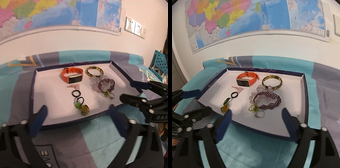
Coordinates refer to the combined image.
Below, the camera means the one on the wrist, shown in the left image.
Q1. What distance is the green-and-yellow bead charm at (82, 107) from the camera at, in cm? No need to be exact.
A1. 17 cm

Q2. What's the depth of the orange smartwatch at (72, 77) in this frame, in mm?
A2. 214 mm

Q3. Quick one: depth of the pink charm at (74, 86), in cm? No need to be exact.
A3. 22 cm

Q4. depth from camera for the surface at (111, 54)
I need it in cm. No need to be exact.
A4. 38 cm

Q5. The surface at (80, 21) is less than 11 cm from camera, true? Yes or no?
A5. no

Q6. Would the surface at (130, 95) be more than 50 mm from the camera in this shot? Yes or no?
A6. yes

